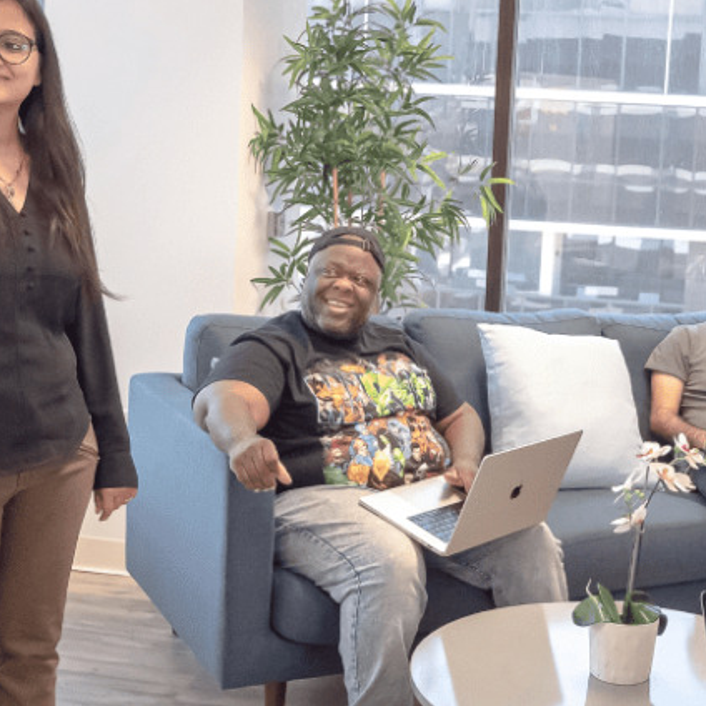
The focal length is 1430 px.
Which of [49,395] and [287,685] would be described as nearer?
[49,395]

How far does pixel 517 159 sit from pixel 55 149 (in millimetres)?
2893

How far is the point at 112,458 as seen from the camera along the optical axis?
2.56m

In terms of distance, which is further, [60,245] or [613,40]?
[613,40]

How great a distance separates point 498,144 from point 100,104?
1441 mm

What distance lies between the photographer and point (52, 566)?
2502 mm

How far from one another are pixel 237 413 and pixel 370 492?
37 cm

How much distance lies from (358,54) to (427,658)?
227cm

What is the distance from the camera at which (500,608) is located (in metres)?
2.88

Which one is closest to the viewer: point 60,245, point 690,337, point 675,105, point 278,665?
point 60,245

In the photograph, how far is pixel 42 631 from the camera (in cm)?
253

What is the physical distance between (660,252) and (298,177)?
4.78 feet

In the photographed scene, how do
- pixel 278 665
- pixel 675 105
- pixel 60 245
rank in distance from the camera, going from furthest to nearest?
1. pixel 675 105
2. pixel 278 665
3. pixel 60 245

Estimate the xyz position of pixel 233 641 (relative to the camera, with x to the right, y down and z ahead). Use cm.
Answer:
(-25, 61, 301)

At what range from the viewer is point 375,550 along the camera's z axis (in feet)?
9.67

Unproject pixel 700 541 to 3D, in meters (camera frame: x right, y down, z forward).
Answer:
(0.86, 0.47, 3.51)

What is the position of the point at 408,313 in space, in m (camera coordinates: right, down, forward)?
(0.15, -0.11, 3.96)

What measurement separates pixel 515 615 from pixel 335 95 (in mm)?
1978

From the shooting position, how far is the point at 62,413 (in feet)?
7.93

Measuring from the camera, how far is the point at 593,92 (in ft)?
16.4

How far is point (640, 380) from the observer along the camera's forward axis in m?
4.05

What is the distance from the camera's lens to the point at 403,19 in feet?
14.5

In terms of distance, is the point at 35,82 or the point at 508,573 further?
the point at 508,573
